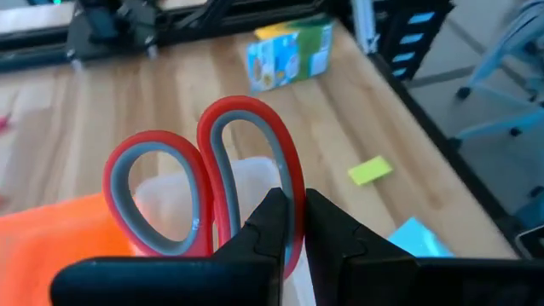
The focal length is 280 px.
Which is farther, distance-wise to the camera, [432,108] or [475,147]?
[432,108]

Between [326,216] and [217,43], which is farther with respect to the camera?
[217,43]

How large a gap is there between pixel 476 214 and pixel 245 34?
15.96 inches

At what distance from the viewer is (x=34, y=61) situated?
408 millimetres

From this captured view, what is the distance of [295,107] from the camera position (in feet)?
1.188

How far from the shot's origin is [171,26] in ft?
1.405

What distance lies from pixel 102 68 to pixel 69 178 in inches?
7.49

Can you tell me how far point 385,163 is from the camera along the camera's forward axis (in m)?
0.307

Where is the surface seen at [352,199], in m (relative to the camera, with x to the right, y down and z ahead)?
(0.084, 0.048, 0.287)

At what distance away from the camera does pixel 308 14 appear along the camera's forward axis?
471 millimetres

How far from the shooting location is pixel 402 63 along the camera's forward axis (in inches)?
23.83

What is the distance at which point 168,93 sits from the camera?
0.380m

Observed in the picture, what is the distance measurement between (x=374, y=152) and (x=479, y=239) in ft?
0.430

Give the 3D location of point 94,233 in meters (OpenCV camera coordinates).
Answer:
(-0.172, 0.078, 0.265)

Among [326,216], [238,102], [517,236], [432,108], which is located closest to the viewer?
[326,216]

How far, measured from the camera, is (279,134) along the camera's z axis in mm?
98

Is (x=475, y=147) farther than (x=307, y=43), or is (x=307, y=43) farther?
(x=475, y=147)

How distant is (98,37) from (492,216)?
55.0 cm

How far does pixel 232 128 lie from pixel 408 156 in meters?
0.211

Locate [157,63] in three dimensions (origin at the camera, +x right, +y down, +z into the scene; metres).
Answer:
(-0.173, -0.135, 0.418)

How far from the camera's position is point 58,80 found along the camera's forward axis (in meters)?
0.397

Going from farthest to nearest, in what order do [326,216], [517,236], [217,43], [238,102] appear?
[217,43] → [517,236] → [238,102] → [326,216]

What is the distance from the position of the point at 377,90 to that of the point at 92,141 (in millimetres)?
373
